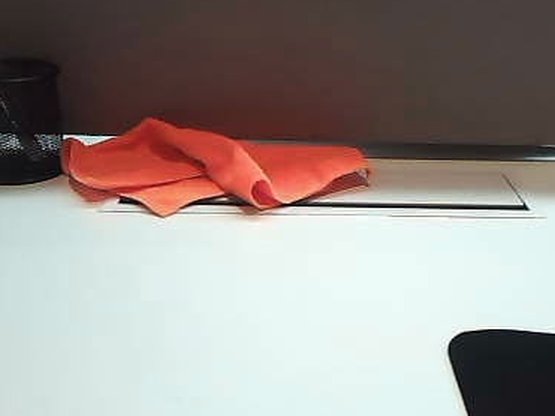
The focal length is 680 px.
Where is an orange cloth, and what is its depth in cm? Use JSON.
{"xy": [214, 163], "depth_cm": 63.4}
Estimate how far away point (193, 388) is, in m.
0.38
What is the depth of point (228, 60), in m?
0.68
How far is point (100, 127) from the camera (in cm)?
70.8
